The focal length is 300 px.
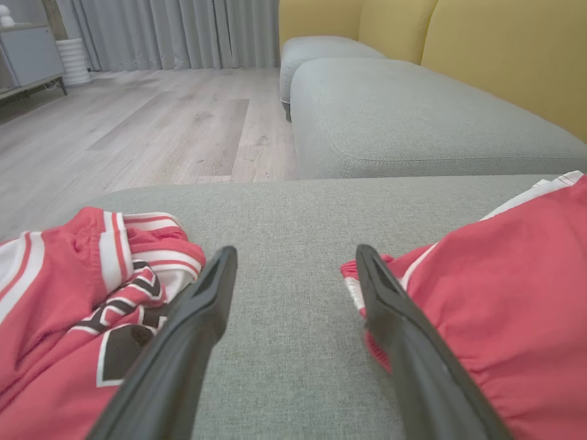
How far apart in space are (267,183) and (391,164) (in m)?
0.25

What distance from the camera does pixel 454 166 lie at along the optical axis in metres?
0.53

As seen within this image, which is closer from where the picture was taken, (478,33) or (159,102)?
(478,33)

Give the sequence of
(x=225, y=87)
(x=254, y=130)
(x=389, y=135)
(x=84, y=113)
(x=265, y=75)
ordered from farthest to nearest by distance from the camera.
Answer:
(x=265, y=75) → (x=225, y=87) → (x=84, y=113) → (x=254, y=130) → (x=389, y=135)

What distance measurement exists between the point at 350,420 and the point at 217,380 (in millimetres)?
75

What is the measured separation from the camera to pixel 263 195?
0.35 metres

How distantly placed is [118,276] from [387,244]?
0.20 metres

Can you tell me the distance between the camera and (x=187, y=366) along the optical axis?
6.4 centimetres

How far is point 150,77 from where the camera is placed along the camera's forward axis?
294.0cm

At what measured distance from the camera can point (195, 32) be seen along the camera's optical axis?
3.14 metres

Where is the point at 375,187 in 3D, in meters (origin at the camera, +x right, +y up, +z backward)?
(0.100, 0.039, -0.367)

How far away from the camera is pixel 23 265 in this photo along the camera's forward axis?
0.19 meters

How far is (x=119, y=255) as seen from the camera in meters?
0.19

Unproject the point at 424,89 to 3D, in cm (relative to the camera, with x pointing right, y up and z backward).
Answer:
(35.8, 35.7, -81.8)

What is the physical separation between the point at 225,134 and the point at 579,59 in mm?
1387

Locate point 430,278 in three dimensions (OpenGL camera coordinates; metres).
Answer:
(0.081, -0.034, -0.173)

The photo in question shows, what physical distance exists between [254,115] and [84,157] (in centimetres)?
94.6

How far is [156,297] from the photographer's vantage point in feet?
0.60

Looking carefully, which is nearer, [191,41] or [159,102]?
[159,102]

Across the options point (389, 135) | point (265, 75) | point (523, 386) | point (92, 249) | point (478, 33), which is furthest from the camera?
point (265, 75)

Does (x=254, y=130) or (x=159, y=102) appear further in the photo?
(x=159, y=102)

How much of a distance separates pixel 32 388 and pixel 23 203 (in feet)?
4.14

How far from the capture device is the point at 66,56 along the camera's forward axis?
247.5 centimetres
